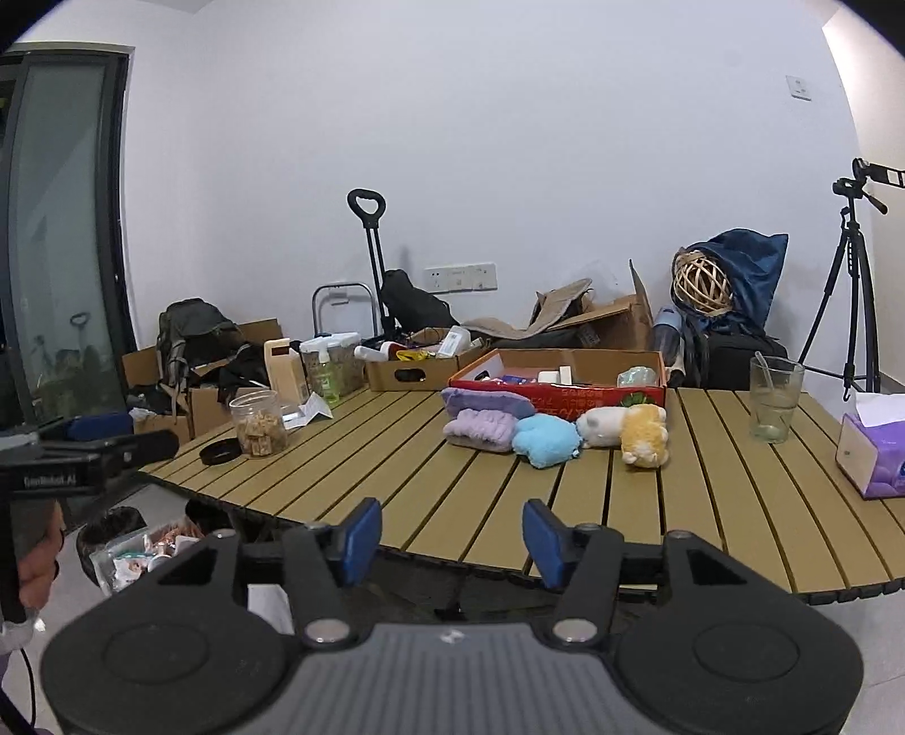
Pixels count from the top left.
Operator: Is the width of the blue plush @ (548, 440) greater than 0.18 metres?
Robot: no
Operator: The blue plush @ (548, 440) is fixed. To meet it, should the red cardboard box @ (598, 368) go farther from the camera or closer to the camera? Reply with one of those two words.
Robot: closer
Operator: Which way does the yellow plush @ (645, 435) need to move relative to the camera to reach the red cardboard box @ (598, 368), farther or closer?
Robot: farther
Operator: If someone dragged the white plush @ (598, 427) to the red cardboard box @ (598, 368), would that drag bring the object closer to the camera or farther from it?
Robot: farther
